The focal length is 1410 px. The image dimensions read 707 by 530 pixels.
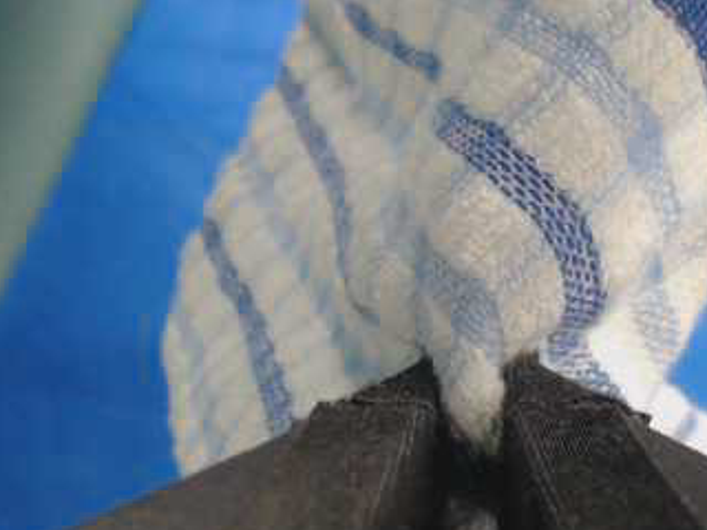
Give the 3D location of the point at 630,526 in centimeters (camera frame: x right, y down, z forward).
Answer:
(2.0, 1.9, 9.9)

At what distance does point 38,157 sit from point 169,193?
6.6 cm

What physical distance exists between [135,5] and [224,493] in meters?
0.717

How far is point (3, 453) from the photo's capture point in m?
0.607

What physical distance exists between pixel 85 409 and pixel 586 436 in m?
0.520

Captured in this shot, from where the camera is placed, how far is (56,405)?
24.53 inches

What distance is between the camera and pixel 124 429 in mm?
612

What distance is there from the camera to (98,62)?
760 mm

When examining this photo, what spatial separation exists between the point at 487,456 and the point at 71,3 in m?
0.632

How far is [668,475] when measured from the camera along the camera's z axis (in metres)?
0.108

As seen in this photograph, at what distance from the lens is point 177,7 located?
80.4 cm

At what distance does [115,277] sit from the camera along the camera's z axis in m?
0.672

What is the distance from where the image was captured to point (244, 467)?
0.117 meters

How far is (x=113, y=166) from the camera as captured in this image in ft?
2.371

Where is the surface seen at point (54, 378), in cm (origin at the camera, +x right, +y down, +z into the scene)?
(-13.2, 5.1, 63.3)

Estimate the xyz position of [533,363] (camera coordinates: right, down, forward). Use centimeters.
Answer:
(1.9, 1.0, 14.5)
